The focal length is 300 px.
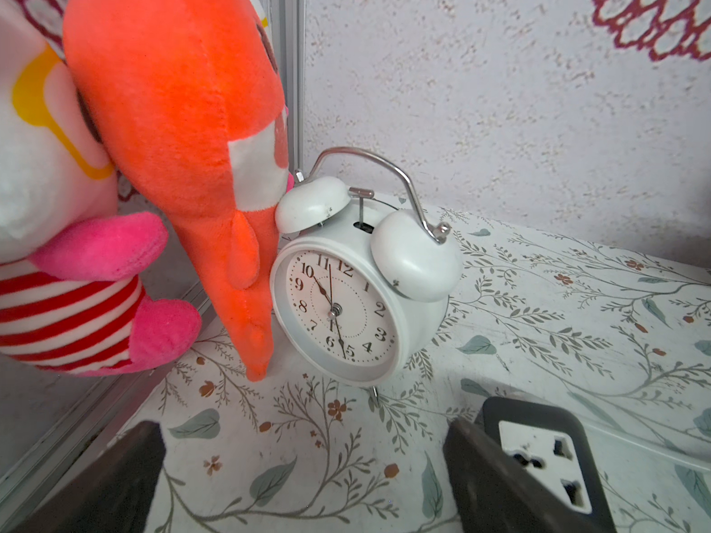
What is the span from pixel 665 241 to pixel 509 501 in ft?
1.56

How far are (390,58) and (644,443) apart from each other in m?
0.41

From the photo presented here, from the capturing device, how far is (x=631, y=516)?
0.636 ft

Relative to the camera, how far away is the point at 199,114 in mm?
108

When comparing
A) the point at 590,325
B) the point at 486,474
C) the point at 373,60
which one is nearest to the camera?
the point at 486,474

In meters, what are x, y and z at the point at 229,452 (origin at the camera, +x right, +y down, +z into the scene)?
(-0.081, 0.111, 0.184)

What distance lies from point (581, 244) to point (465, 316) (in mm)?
190

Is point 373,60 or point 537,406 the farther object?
point 373,60

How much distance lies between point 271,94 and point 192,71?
35mm

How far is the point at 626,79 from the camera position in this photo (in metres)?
0.34

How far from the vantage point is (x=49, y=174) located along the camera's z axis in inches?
3.53

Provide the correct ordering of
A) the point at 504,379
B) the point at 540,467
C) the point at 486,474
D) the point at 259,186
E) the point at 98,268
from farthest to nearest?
the point at 504,379
the point at 540,467
the point at 259,186
the point at 98,268
the point at 486,474

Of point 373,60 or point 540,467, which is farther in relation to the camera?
point 373,60

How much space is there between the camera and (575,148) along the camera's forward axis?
1.272 ft

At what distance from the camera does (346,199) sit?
16.7 centimetres

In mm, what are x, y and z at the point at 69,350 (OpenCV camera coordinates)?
(-145, 40, 134)

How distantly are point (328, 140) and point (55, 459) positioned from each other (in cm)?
45.3

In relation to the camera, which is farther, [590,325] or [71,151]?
[590,325]

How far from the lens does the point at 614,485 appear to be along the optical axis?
20.5cm

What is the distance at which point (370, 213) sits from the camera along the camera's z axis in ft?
0.56

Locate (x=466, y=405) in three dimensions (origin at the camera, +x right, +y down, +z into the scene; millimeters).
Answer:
(76, 91, 228)

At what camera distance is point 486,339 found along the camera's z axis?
10.62 inches

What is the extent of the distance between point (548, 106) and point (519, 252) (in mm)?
158
